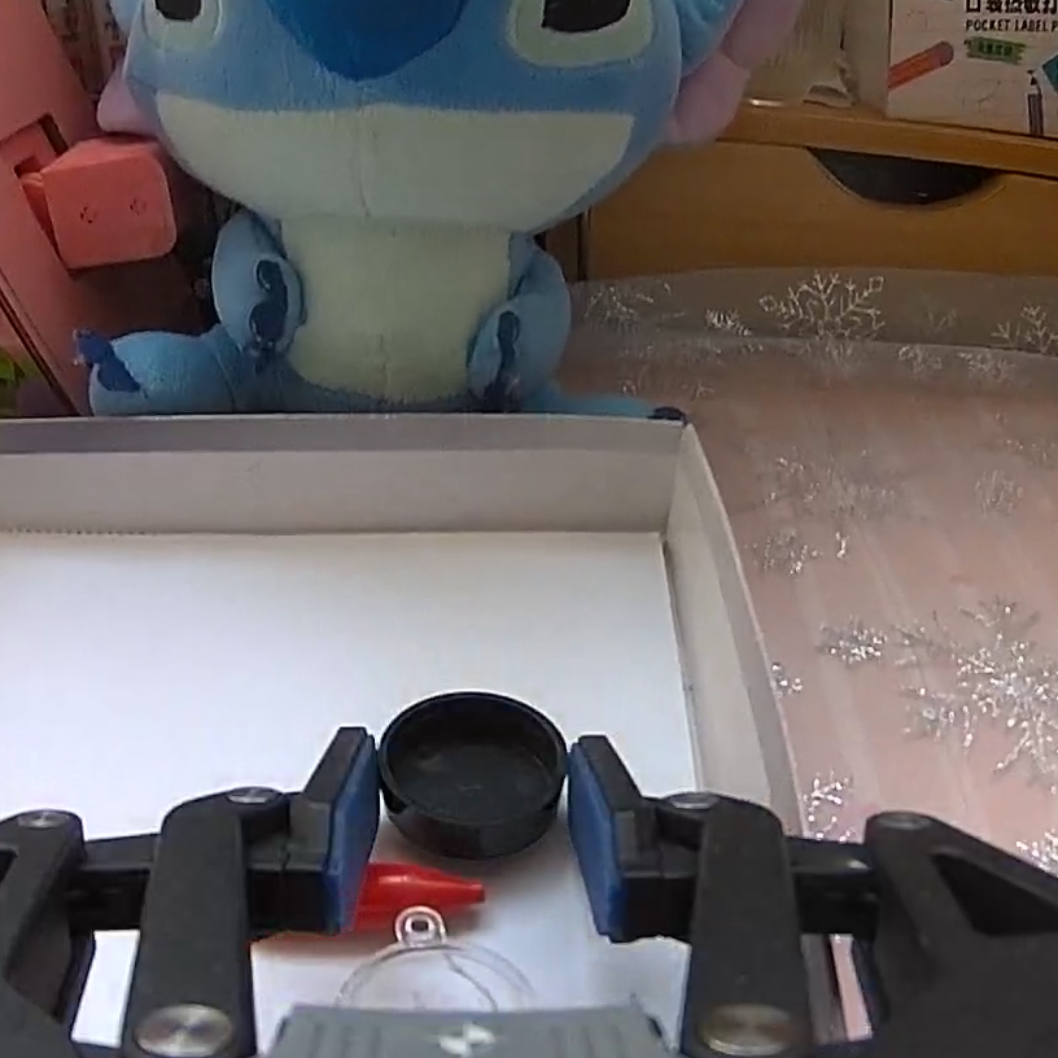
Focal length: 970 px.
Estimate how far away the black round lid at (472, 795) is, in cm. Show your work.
Actual size ~ 2.8 cm
Edge pixels: (472, 693), (472, 858)
Size in the image = 858 - 693 = 165 px
Distance = focal length * actual size / size in the image = 970 * 2.8 / 165 = 16.5 cm
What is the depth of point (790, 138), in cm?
30.0
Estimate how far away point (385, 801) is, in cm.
15.3
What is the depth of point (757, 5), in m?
0.256
